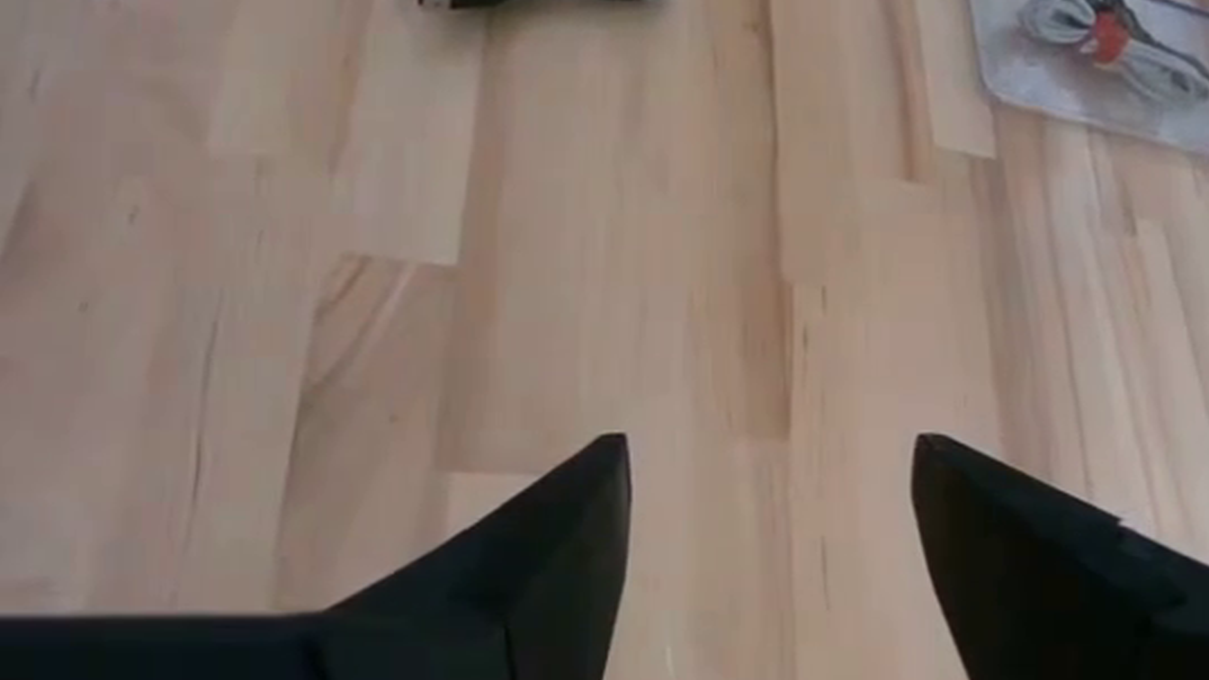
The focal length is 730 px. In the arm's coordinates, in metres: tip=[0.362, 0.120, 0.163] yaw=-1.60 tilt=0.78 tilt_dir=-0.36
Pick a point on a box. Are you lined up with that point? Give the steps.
Box: pixel (1104, 39)
Spot straight below the gripper: (592, 550)
Gap right in the image ≈ 0.285 m
Gap up in the image ≈ 0.302 m
Image right, in the arm's axes = (cos(yaw), sin(yaw)) = (cos(-1.60), sin(-1.60)) = (-0.029, -1.000)
Image up, in the arm's axes = (-sin(yaw), cos(yaw)) = (1.000, -0.029)
Move = gap right · image right + gap up · image up = 0.285 · (-0.029, -1.000) + 0.302 · (1.000, -0.029) = (0.294, -0.294) m
New position = tip + move = (0.362, 0.120) + (0.294, -0.294) = (0.656, -0.174) m
Length of the move = √(0.294² + (-0.294)²) = 0.416 m
Lined up (within 0.02 m)? 0.416 ≥ 0.02, so no
